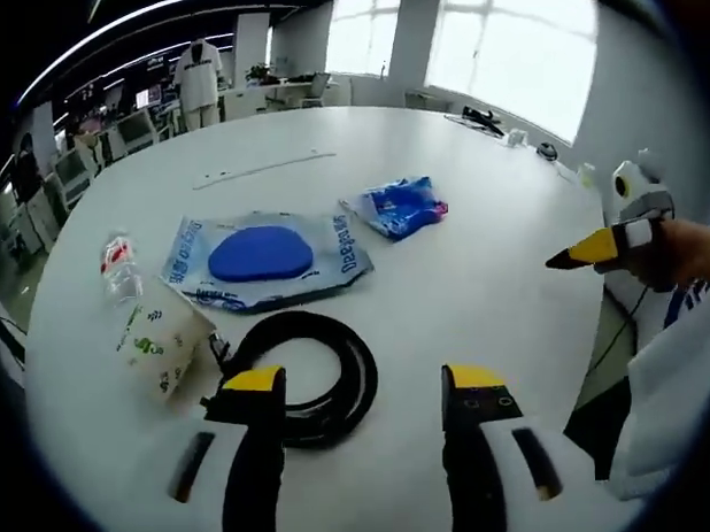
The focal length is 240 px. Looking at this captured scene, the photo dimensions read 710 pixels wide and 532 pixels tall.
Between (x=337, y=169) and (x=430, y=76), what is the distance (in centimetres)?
277.5

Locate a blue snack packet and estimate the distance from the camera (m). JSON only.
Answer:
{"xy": [399, 206], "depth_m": 0.320}

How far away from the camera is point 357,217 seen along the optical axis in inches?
12.19

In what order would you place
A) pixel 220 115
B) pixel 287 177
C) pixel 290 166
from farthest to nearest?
1. pixel 220 115
2. pixel 290 166
3. pixel 287 177

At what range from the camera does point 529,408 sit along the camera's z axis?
0.14 m

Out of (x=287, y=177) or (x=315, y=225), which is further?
(x=287, y=177)

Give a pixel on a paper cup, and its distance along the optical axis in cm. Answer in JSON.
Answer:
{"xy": [162, 338], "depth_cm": 11.2}

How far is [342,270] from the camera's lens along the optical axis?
0.23m

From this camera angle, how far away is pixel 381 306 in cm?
21.8

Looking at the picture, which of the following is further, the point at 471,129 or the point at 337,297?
the point at 471,129

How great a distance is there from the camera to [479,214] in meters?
0.36

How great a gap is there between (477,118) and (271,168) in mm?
1446

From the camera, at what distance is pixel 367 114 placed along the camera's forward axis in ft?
2.77

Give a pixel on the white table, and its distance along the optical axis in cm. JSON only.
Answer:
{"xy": [494, 253], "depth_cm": 28.8}

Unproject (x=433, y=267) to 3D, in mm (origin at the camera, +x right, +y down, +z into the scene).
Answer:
(87, 1, 259)

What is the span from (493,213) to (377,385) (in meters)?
0.36

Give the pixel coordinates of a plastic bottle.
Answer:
(121,264)

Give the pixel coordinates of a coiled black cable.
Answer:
(305, 375)

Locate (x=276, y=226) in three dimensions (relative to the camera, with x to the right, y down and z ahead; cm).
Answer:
(-9.0, -4.4, 26.4)

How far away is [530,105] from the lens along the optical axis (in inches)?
54.08

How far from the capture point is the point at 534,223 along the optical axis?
370 millimetres

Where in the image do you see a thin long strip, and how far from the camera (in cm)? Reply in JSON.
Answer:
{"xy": [264, 168], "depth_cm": 40.5}

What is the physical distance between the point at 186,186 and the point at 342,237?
33.8 cm
